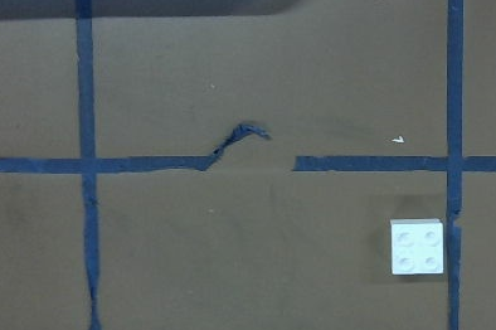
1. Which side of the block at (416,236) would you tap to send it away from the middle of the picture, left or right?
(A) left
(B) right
A
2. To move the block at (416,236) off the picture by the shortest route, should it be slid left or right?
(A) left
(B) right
B
